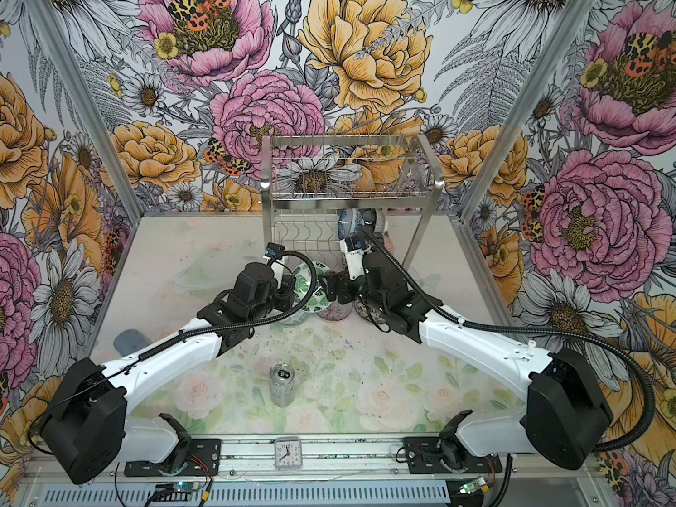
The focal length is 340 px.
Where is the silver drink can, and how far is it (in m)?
(282, 374), 0.728 m
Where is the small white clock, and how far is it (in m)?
(287, 451), 0.743 m
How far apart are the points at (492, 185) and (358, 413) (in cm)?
84.6
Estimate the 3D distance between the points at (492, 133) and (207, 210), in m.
0.964
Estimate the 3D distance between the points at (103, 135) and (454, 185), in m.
1.130
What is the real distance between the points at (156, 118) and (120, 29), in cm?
22.4
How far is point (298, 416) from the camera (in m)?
0.809
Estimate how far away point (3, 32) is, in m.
0.676
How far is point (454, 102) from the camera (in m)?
0.966
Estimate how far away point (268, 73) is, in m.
0.897
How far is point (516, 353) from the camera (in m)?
0.480
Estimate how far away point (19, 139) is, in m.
0.714
